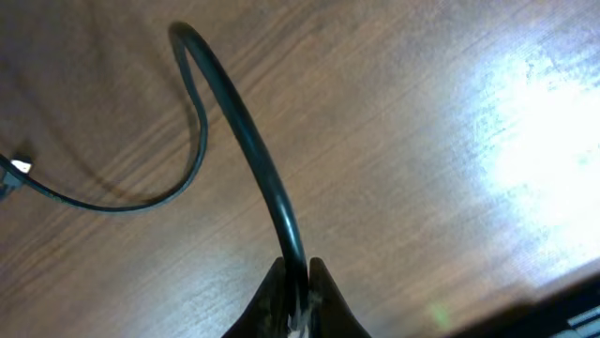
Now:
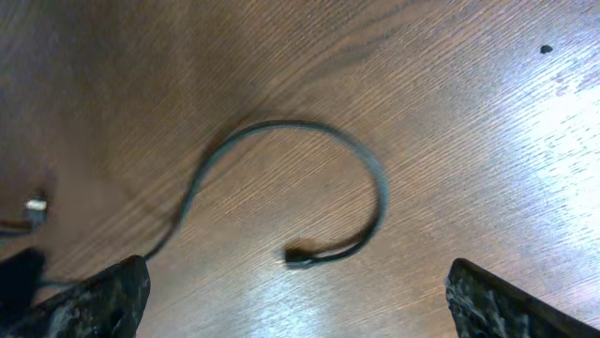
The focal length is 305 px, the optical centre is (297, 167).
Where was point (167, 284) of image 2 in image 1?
[158, 248]
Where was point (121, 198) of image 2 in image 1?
[110, 150]
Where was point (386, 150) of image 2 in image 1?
[387, 79]
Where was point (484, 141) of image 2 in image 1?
[471, 65]
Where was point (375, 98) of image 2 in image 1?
[377, 26]
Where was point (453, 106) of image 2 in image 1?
[445, 33]
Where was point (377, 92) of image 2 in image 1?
[378, 20]
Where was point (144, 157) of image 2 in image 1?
[140, 99]
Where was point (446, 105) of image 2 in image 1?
[439, 32]
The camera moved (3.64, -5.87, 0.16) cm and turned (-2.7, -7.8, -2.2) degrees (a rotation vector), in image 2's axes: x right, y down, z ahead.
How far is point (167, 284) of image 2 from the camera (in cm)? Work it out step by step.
Match in image 1: (158, 248)
Lens distortion: small
Corrected for the turn = (158, 248) rotated by (2.7, 7.8, 2.2) degrees = (204, 225)
Shift in y = 225 − 284 = -59 px
Pixels from centre = 225 − 167 = 58 px
Depth = (focal length × move down − pixels from centre × move ahead) / shift = (305 × (-5.87) − 58 × 0.16) / (-59) = (-1790.35 − 9.28) / (-59) = -1799.63 / (-59) = 30.5 cm
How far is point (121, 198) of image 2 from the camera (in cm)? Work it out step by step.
Match in image 1: (110, 150)
Lens distortion: small
Corrected for the turn = (110, 150) rotated by (2.7, 7.8, 2.2) degrees = (163, 131)
Shift in y = 131 − 198 = -67 px
Pixels from centre = 131 − 167 = -36 px
Depth = (focal length × move down − pixels from centre × move ahead) / shift = (305 × (-5.87) − (-36) × 0.16) / (-67) = (-1790.35 − (-5.76)) / (-67) = -1784.59 / (-67) = 26.6 cm
